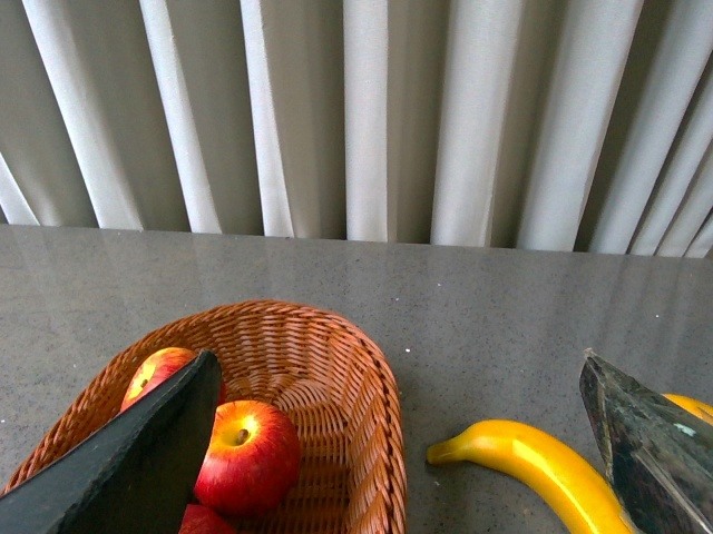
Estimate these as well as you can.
**Question:** Work out how far the surface at (241, 154) is from the spot located at (535, 468). (Unit: cm) A rough figure will do.
**Answer:** About 56 centimetres

**Question:** How far do you reckon the wicker basket located at (373, 446) is from the grey bench located at (501, 302), in cm? A rough figure will do.
**Answer:** About 31 centimetres

**Question:** Guess how far the spot located at (535, 468) is from the lens. (Unit: cm) A rough figure will do.
**Answer:** About 32 centimetres

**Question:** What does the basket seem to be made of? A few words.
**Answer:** Woven brown wicker

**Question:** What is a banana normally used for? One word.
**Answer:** Eating

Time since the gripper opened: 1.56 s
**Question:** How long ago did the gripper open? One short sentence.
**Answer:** The gripper opened 1.56 s ago.

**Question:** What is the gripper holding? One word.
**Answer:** Nothing

